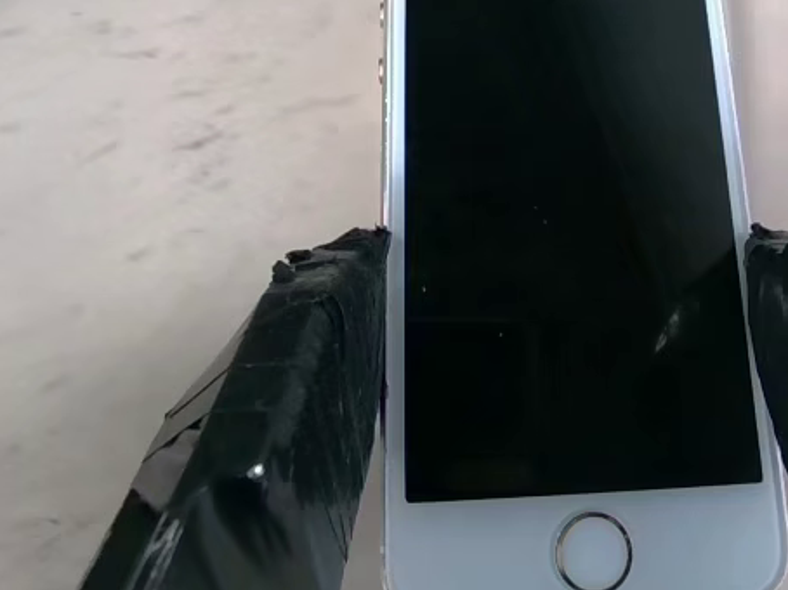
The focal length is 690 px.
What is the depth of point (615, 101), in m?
0.109
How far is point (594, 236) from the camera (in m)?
0.102
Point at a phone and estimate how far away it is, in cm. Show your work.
Location: (559, 224)
Opposite edges: (392, 238), (748, 234)
Apparent span = sqrt((748 - 392)**2 + (238 - 234)**2) = 356 px
Actual span ~ 5.4 cm
Distance from the camera = focal length * actual span / apparent span = 690 * 5.4 / 356 = 10.5 cm
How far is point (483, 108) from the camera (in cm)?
10.8
